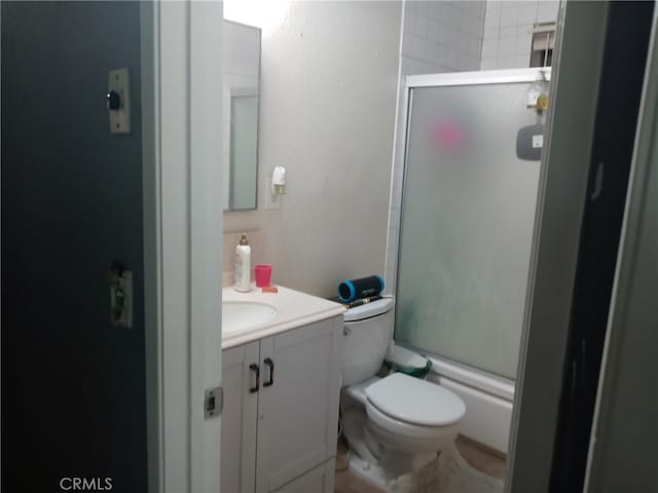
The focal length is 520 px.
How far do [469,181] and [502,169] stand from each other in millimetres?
162

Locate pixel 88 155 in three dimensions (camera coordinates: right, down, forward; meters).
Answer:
(-0.46, -0.17, 0.99)

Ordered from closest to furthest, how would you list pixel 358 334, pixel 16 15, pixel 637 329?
pixel 637 329 < pixel 16 15 < pixel 358 334

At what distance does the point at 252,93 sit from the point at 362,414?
143cm

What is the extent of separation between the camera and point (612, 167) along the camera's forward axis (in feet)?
1.23

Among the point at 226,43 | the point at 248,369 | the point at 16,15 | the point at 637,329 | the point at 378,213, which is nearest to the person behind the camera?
the point at 637,329

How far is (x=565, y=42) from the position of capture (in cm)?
39

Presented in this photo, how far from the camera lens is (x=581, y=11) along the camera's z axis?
0.37m

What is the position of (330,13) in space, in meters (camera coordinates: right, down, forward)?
(0.01, -0.96, 2.13)

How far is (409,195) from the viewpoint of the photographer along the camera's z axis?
8.65 ft

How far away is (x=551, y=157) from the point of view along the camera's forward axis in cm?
40

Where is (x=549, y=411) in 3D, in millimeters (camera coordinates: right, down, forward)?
(180, 135, 423)

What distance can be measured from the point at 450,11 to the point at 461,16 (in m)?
0.11

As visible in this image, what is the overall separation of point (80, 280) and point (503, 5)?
9.14 feet

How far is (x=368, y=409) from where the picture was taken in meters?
2.04

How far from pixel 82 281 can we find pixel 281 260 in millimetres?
1151

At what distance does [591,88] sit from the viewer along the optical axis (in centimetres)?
37

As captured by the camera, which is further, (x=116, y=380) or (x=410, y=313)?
(x=410, y=313)

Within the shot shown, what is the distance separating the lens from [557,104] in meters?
0.39

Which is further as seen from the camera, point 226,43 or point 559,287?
point 226,43

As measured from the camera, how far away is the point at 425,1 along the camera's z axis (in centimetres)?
254

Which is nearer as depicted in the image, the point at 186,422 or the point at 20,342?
the point at 186,422

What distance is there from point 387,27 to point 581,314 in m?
2.27
